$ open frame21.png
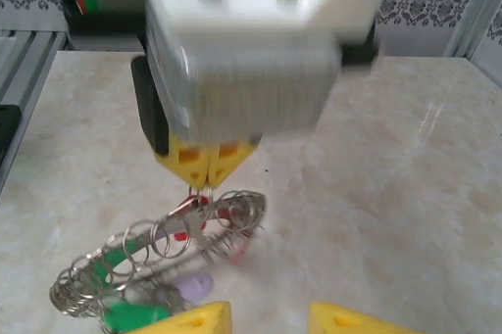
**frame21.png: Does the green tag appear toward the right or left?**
Left.

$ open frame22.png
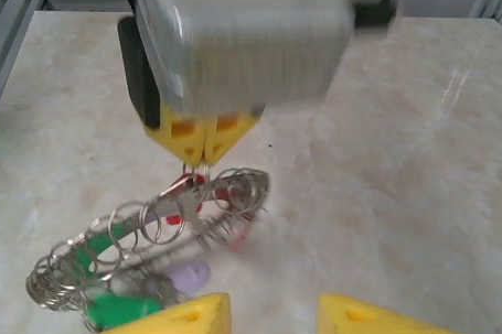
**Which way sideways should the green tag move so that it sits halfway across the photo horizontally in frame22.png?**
Right.

